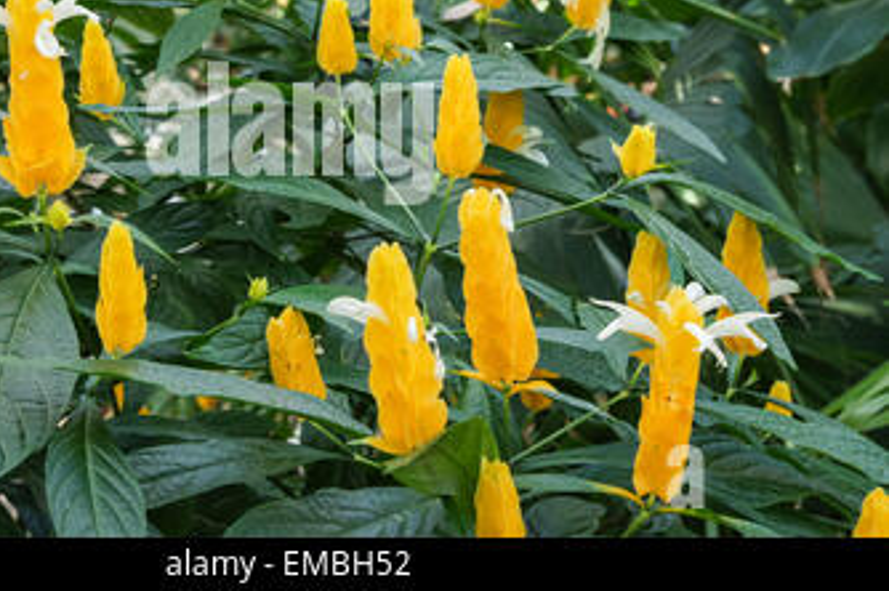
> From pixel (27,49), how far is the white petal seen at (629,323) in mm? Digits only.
301
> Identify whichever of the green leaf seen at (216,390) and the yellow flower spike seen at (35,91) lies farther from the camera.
yellow flower spike
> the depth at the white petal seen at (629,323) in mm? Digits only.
790
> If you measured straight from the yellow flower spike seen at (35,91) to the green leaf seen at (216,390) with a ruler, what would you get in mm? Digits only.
187
